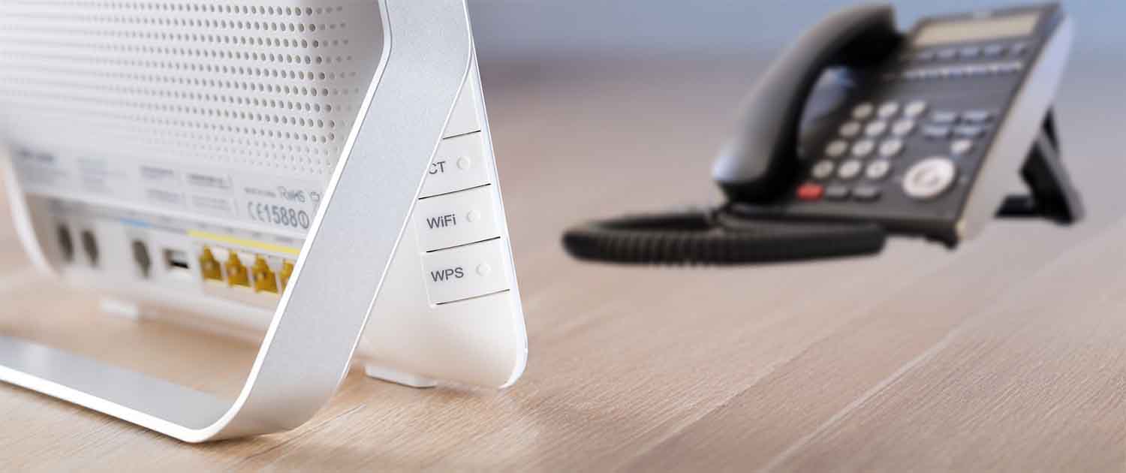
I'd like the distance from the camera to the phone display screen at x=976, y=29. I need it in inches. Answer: Approximately 47.4 inches.
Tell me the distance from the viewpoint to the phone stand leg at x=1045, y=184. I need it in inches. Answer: Approximately 46.7 inches.
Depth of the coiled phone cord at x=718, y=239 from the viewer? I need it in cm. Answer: Approximately 112.6 centimeters.
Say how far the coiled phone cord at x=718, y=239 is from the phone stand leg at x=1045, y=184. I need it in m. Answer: Approximately 0.218 meters.
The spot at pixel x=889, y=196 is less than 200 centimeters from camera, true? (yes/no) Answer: Yes.
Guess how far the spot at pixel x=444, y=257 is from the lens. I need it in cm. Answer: Approximately 89.5 centimeters.
